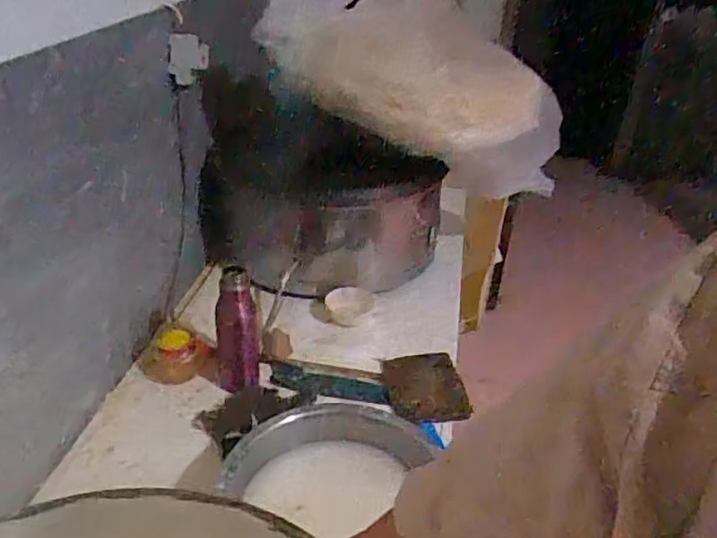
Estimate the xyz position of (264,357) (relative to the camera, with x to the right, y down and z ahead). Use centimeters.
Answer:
(-19.3, 18.1, 129.0)

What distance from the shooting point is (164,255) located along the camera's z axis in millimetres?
1319

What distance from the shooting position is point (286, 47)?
45.15 inches

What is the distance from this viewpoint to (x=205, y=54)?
1137 millimetres

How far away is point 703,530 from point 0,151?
887 mm

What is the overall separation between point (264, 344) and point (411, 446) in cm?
43.6

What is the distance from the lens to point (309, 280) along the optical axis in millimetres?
1482

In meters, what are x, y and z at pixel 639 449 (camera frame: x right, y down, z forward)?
(0.105, 0.067, 0.233)

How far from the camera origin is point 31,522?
0.608 meters

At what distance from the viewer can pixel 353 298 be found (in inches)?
55.41

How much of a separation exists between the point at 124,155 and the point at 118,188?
0.075m

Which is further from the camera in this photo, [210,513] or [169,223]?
[169,223]

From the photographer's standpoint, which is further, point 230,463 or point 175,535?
point 230,463

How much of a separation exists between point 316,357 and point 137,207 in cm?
46.6

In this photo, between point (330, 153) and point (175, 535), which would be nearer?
point (175, 535)

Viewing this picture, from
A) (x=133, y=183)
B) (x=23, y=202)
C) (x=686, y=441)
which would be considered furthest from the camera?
(x=133, y=183)

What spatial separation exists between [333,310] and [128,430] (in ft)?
1.604

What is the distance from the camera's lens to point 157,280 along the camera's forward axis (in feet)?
4.284

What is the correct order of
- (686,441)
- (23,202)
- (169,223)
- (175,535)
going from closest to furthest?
1. (686,441)
2. (175,535)
3. (23,202)
4. (169,223)

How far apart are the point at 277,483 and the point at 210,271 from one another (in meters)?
0.559

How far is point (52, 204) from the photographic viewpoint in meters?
0.980

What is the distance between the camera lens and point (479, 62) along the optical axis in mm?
1050

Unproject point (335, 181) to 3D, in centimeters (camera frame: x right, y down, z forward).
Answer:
(-4.8, -18.3, 131.5)
